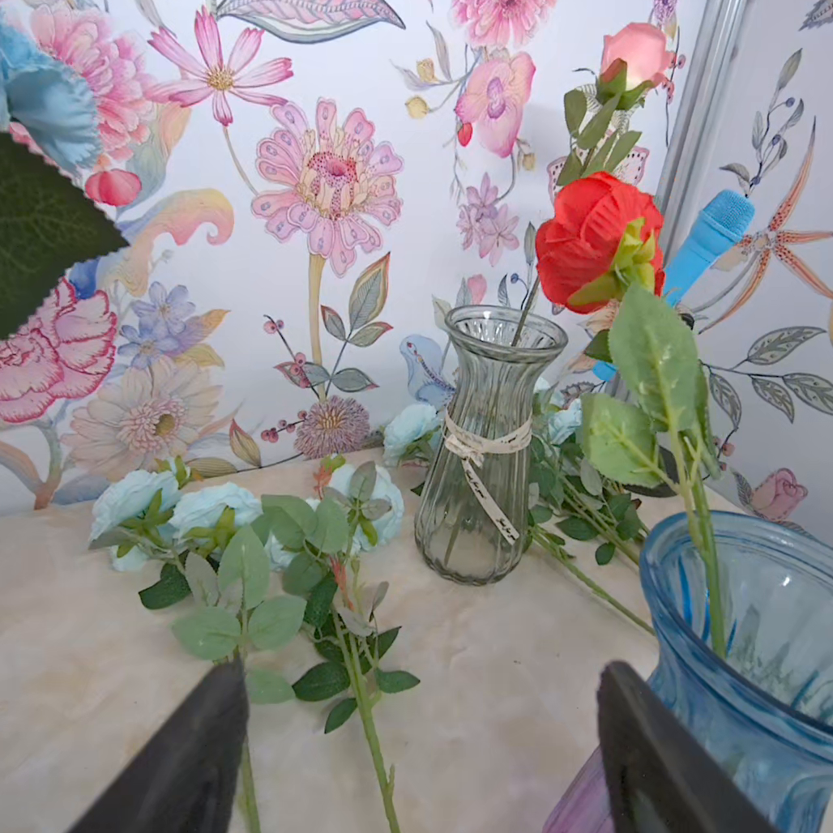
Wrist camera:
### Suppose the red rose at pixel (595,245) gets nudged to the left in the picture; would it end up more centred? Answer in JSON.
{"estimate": "yes"}

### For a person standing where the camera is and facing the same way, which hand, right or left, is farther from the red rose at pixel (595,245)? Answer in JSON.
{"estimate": "left"}

